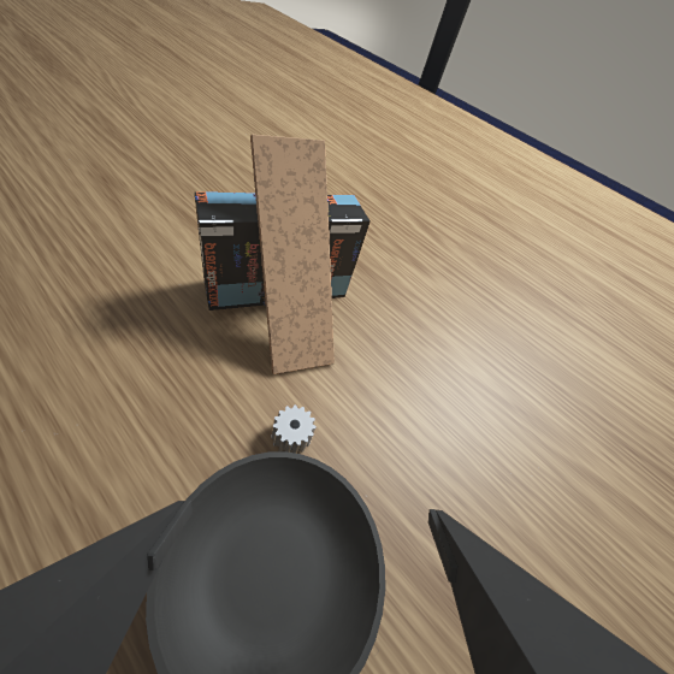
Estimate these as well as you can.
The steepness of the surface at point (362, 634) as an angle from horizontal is 54°.
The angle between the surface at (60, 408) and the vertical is 90°.
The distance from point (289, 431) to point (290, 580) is 3 inches.
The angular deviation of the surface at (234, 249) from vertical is 0°.
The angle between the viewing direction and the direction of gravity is 40°.
